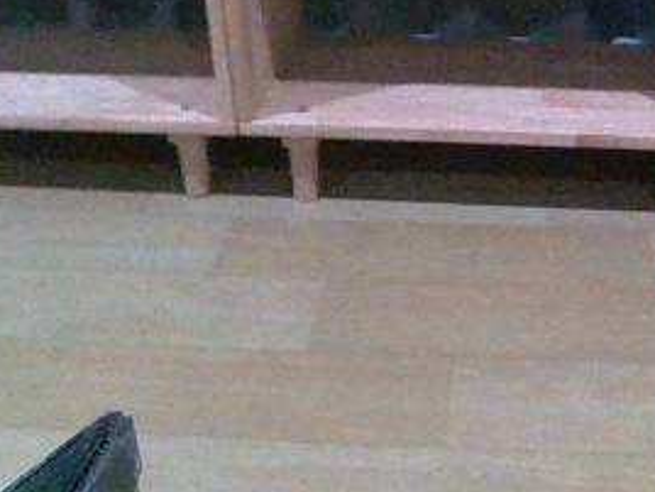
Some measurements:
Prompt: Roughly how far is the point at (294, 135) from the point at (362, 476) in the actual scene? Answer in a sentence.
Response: Between the point at (294, 135) and the point at (362, 476), the distance is 46.9 cm.

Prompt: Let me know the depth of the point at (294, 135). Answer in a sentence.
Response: From the viewpoint of this photo, the point at (294, 135) is 116.0 cm away.

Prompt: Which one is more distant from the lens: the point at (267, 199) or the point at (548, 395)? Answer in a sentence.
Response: Comparing how far the point at (267, 199) and the point at (548, 395) are from the camera, the farther is the point at (267, 199).

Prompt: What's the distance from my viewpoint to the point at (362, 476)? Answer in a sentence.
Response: The image puts the point at (362, 476) at a depth of 82.7 cm.

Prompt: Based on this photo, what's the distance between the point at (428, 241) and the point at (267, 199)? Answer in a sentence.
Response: The vector from the point at (428, 241) to the point at (267, 199) has a length of 21.8 cm.

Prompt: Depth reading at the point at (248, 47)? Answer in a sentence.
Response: The z-distance from the camera to the point at (248, 47) is 113.2 cm.

